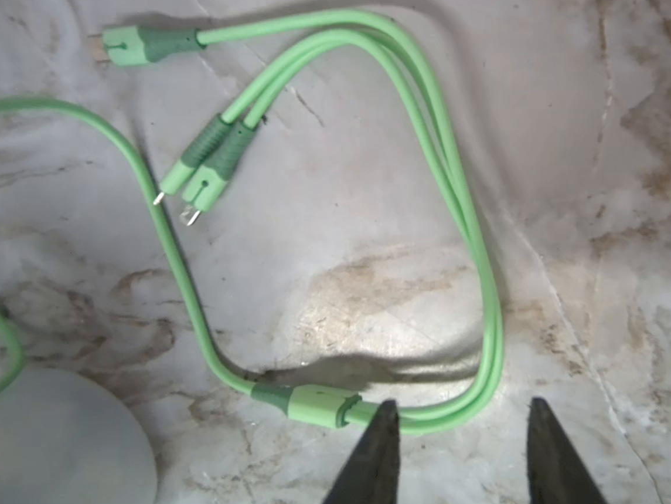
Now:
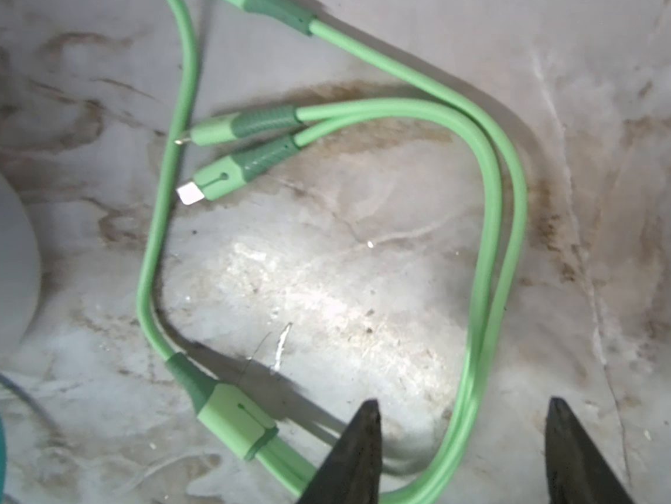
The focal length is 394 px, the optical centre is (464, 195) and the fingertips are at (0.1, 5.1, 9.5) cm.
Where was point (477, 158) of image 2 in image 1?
[476, 295]
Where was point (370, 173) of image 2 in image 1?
[393, 326]
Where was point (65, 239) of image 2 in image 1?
[166, 426]
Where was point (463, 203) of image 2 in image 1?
[475, 333]
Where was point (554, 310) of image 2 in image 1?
[571, 399]
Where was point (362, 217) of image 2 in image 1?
[395, 360]
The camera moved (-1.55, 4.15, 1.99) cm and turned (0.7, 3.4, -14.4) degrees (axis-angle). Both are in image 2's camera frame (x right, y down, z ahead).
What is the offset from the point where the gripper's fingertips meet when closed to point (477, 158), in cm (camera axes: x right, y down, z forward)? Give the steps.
Same point in image 1: (476, 295)
Lens distortion: small
Corrected for the turn = (476, 295) rotated by (-0.7, -3.4, 14.4) degrees = (427, 297)
Disparity in y = 297 − 158 = 139 px
Pixels from centre = 297 − 195 = 102 px
Depth = (focal length × move down − pixels from centre × move ahead) / disparity = (394 × 4.15 − 102 × 1.99) / 139 = (1635.1 − 202.98) / 139 = 1432.12 / 139 = 10.3 cm
Right of the camera = (x − centre x) × depth / focal length = (477 − 464) × 10.3 / 394 = 0.3 cm
Down from the camera = (y − centre y) × depth / focal length = (158 − 195) × 10.3 / 394 = -1.0 cm
From the fingertips = (right, down, depth) − fingertips = (0.3, -1.0, 10.3) − (0.1, 5.1, 9.5) = (0.2, -6.1, 0.8) cm
Between the fingers? no
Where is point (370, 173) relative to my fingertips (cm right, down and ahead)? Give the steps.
Same point in image 1: (393, 326)
Lens distortion: small, but non-square pixels can throw off triangulation
Depth by eye ≈ 11.6 cm
Right of the camera = (x − centre x) × depth / focal length = (370 − 464) × 11.6 / 394 = -2.8 cm
Down from the camera = (y − centre y) × depth / focal length = (173 − 195) × 11.6 / 394 = -0.6 cm
From the fingertips = (right, down, depth) − fingertips = (-2.8, -0.6, 11.6) − (0.1, 5.1, 9.5) = (-2.9, -5.7, 2.1) cm
Between the fingers? no
